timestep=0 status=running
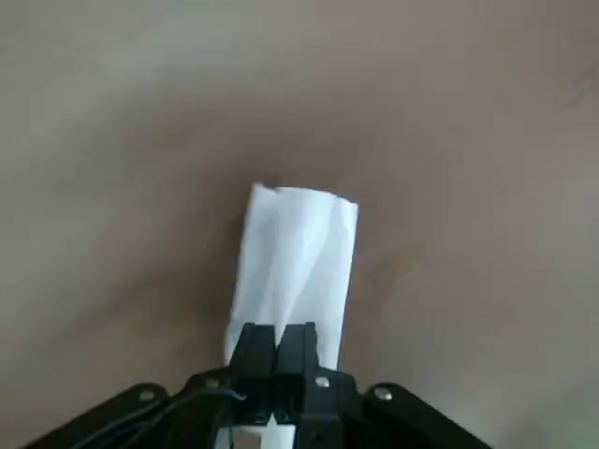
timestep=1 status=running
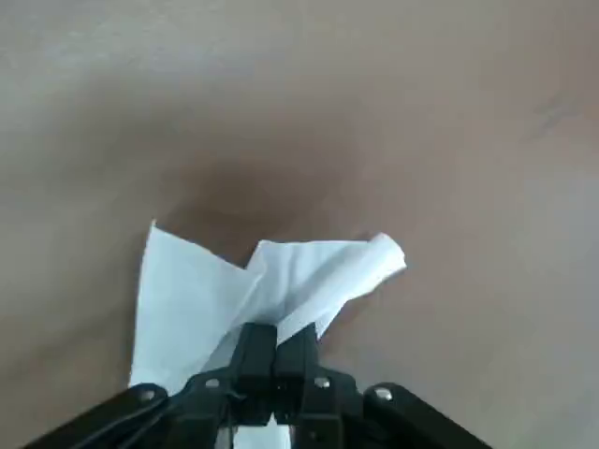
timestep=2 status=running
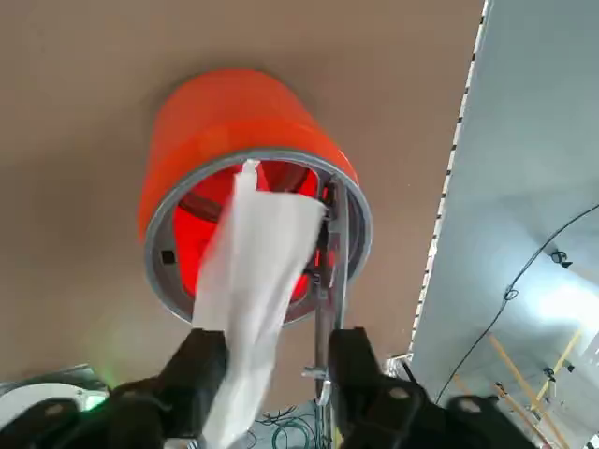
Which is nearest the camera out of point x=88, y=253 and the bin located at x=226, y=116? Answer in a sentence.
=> In the depth comparison of point x=88, y=253 and the bin located at x=226, y=116, the closer one is the bin located at x=226, y=116.
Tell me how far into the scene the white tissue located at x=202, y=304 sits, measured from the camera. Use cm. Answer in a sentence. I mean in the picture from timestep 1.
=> Along the camera's viewing axis, the white tissue located at x=202, y=304 is 15.8 centimeters out.
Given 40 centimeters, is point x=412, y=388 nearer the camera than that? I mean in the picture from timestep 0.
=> Yes.
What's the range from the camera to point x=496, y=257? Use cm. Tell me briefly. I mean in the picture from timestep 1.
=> The z-distance from the camera to point x=496, y=257 is 20.3 centimeters.
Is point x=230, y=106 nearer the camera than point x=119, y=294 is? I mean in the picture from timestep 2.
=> Yes.
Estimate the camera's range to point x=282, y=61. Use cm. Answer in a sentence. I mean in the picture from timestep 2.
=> Seen from the camera, point x=282, y=61 lies at a depth of 38.7 centimeters.
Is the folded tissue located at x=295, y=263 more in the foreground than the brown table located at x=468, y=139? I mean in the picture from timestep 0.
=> Yes.
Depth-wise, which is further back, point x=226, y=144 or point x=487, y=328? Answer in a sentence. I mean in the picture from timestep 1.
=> Comparing point x=226, y=144 with point x=487, y=328, the object at greater depth is point x=487, y=328.
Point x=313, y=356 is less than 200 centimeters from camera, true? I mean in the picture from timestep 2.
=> Yes.
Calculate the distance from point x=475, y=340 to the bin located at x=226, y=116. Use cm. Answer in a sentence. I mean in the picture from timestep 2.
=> Measured point to point, point x=475, y=340 and the bin located at x=226, y=116 are 249.7 centimeters apart.
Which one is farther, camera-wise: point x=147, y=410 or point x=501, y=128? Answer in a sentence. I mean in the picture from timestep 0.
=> Measured from the camera, the farther of point x=147, y=410 and point x=501, y=128 is point x=501, y=128.
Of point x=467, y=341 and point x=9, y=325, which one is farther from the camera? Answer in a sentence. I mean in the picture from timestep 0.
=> Of point x=9, y=325 and point x=467, y=341, the one with the larger depth is point x=467, y=341.
